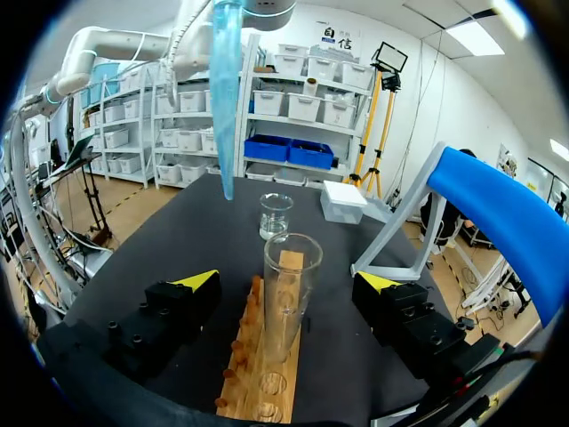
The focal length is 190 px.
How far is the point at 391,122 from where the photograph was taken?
6.261 feet

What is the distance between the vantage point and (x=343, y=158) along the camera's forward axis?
2.224 meters

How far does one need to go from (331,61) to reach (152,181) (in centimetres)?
272.3

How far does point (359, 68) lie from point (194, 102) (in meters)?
1.664

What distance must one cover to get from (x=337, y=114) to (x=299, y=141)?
698 millimetres

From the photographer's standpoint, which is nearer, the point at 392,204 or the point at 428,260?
the point at 428,260

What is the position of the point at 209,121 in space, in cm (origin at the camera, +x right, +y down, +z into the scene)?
(-99.2, -108.6, 203.4)

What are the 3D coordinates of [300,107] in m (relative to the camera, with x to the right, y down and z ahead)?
(0.101, -0.865, 1.450)

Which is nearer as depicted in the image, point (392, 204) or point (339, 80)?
point (339, 80)

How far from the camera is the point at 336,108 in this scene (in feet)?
4.808

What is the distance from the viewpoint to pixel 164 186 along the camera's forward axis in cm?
213.5

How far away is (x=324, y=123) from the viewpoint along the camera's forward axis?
1.585 meters

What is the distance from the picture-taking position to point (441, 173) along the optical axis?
0.191 metres

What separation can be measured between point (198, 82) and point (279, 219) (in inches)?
94.57

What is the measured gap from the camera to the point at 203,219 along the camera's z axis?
1.356ft

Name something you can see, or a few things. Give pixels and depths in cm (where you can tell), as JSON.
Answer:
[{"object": "rack", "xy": [261, 364], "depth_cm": 15.3}, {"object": "clear test tube", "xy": [287, 293]}, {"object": "beaker", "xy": [276, 215]}, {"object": "white tip box", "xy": [345, 200], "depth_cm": 45.8}]

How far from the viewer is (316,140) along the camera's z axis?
2.157 m

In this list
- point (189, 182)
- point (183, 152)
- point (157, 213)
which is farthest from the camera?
point (189, 182)
